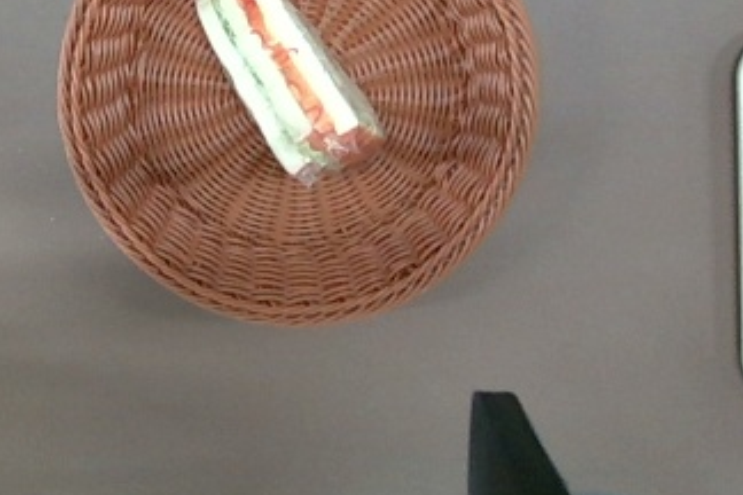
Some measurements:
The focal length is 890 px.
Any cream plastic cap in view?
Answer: no
Is the sandwich at x=285, y=72 right of the gripper or left of it?
Answer: I'm going with right.
